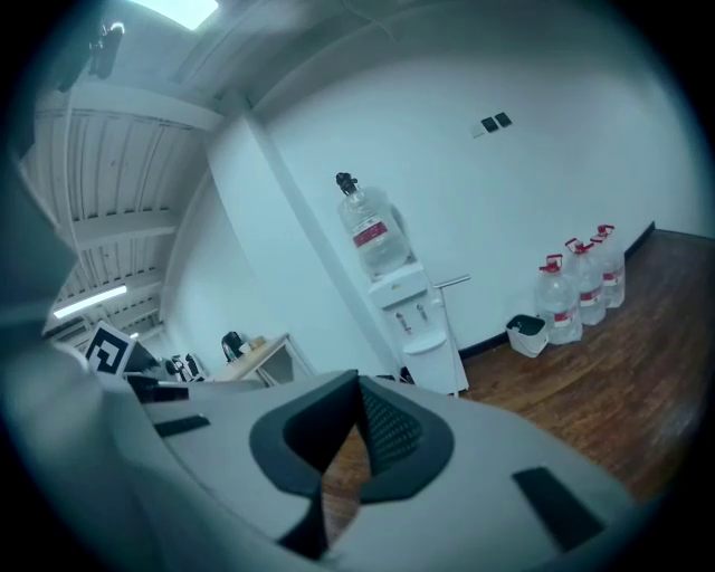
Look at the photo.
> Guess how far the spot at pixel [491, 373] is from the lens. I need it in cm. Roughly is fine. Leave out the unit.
84
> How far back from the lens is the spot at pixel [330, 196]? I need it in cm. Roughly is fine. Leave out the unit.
107
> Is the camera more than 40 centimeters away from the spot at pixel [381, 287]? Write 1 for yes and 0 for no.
1
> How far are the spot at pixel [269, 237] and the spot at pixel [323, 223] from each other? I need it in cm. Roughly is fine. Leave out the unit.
38
